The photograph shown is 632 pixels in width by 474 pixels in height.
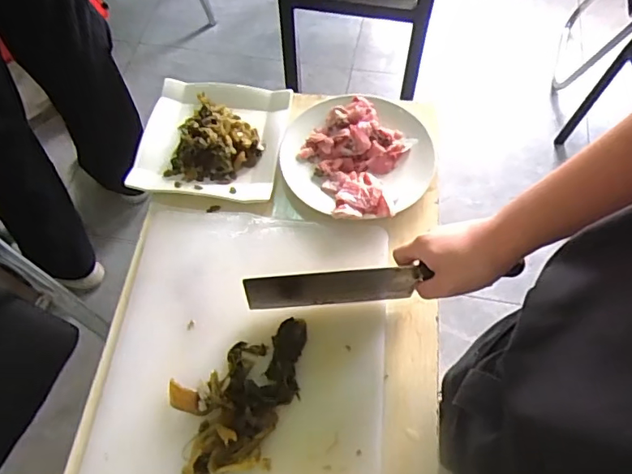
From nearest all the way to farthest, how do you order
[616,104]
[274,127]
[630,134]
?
[630,134] < [274,127] < [616,104]

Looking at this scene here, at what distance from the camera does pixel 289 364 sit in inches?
22.86

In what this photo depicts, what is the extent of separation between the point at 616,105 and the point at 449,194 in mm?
650

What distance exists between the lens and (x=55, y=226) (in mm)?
1286

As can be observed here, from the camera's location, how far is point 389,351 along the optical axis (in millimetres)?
624

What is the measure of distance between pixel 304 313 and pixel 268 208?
0.159 m

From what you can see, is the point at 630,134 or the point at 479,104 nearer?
the point at 630,134

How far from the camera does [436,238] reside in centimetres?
55.3

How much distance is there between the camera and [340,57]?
6.463 ft

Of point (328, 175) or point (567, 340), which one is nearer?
point (567, 340)

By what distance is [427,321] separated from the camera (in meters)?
0.639

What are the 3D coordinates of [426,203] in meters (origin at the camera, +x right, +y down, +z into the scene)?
(0.149, -0.045, 0.716)

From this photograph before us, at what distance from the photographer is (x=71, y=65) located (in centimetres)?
114.2

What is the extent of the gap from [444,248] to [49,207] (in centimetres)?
104.0

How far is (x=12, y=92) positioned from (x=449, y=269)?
3.127ft

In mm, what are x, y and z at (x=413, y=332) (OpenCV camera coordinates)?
(116, 114, 635)

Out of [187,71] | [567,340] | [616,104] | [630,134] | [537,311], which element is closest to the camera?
[567,340]

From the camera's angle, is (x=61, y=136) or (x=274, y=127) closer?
(x=274, y=127)

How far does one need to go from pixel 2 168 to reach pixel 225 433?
880 millimetres

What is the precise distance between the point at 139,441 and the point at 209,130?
40.7 cm

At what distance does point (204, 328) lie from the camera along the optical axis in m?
0.635

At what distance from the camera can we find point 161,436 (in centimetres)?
56.3

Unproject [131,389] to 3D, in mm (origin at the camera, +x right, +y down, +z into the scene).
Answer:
(-204, 169, 588)
